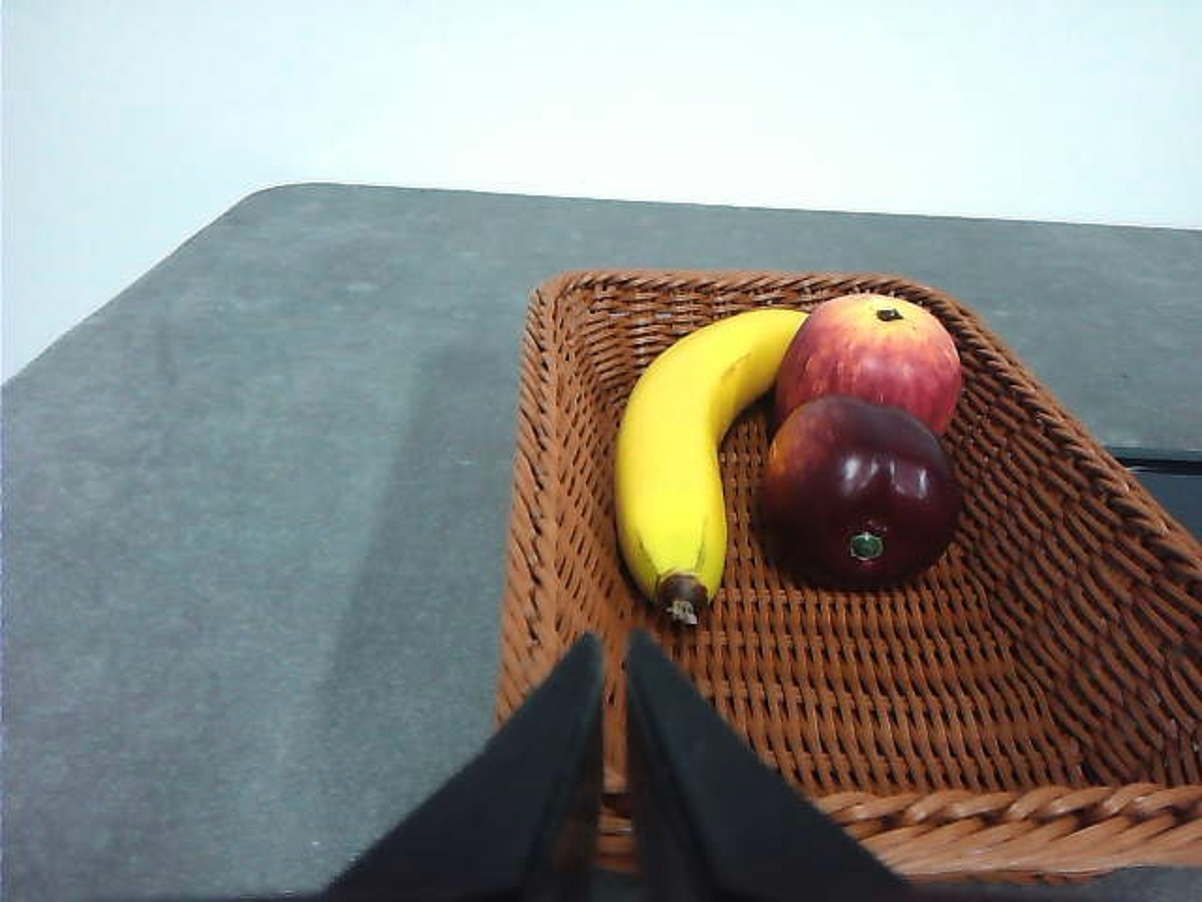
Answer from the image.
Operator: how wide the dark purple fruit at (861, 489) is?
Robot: About 0.062m.
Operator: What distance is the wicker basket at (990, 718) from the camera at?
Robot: About 0.257m.
